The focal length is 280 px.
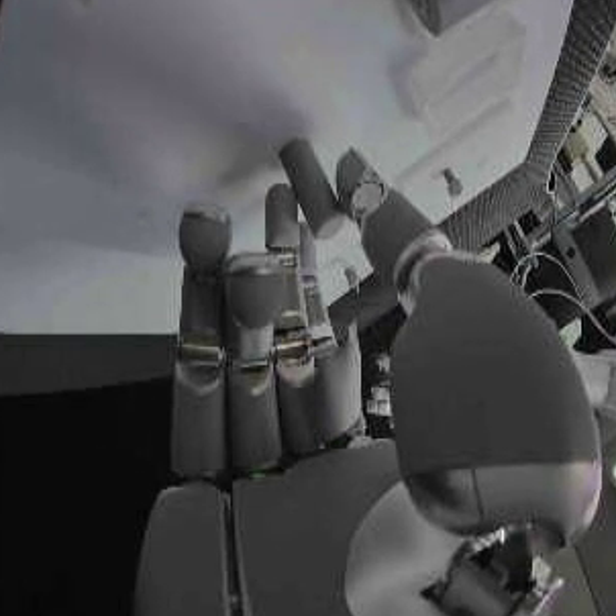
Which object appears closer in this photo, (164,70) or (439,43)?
(164,70)

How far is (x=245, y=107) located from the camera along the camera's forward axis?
101 millimetres

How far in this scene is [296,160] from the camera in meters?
0.12

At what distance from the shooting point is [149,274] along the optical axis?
0.16 m

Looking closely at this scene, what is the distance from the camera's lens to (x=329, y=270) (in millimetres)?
295

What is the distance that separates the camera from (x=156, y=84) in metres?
0.08

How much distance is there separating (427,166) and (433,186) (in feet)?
0.14

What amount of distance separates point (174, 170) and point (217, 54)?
0.05 metres

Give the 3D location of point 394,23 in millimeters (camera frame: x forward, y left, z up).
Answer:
(90, -33, 102)

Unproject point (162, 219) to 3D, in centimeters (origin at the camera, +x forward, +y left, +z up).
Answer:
(13.0, 7.7, 3.4)

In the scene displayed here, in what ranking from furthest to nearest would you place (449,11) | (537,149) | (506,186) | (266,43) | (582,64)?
(506,186) → (537,149) → (582,64) → (266,43) → (449,11)

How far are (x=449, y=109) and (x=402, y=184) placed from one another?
79 millimetres

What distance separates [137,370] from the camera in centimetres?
29.9

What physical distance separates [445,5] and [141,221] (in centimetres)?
15.0

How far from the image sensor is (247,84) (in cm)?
9.3

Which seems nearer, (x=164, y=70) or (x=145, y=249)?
(x=164, y=70)

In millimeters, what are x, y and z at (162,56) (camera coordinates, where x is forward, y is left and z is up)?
(71, 53, 64)

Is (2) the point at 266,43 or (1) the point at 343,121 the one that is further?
(1) the point at 343,121

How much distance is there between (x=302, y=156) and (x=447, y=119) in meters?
0.09

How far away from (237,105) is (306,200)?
0.04 m

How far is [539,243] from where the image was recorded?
0.89 metres

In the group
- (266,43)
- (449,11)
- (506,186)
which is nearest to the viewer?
(449,11)

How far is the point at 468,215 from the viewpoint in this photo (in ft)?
1.15
